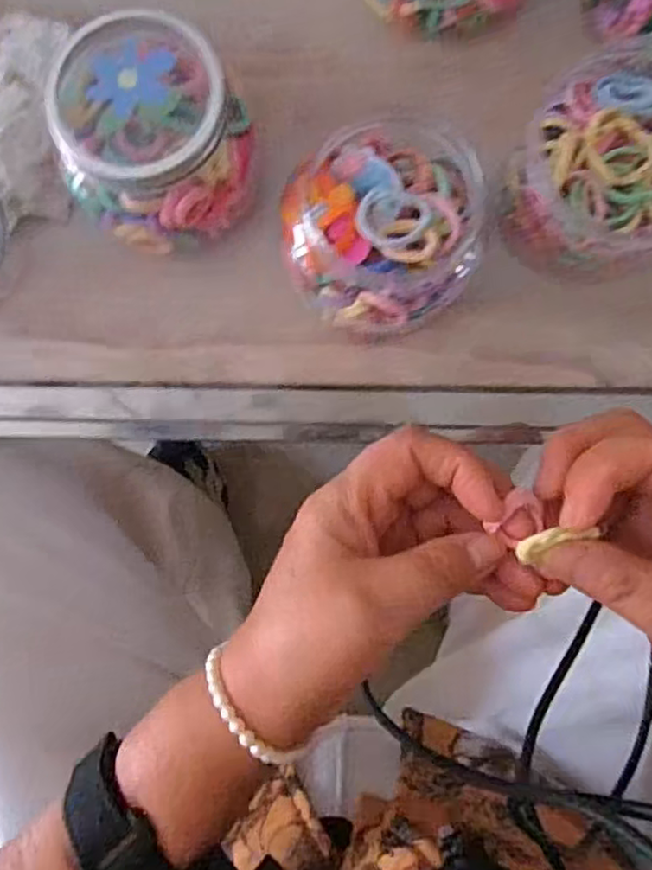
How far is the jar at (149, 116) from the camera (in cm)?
28.7
